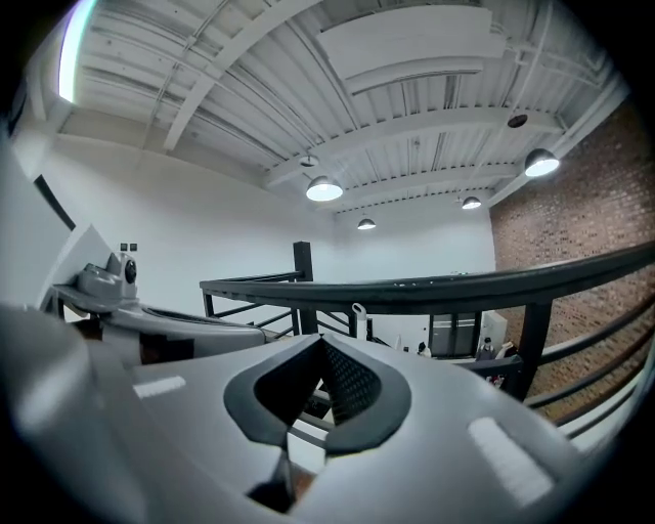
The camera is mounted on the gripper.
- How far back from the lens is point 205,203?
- ~1.80 m
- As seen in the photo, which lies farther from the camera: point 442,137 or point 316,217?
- point 316,217
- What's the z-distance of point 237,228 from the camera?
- ~2.29 m
